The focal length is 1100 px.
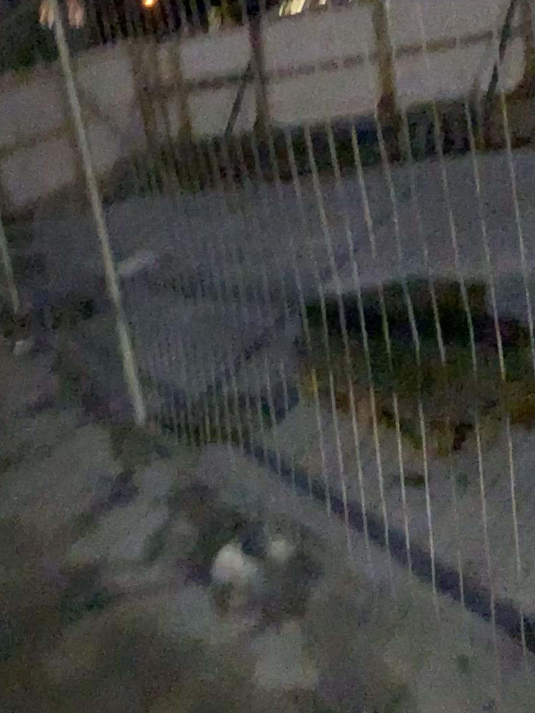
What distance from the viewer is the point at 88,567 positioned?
12.5 feet

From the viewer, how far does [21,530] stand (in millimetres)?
4254

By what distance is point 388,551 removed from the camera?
2658 millimetres

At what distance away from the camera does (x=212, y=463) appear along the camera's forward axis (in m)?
3.75

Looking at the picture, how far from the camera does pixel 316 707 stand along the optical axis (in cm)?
267

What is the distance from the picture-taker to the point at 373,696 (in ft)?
8.76

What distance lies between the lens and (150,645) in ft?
10.3
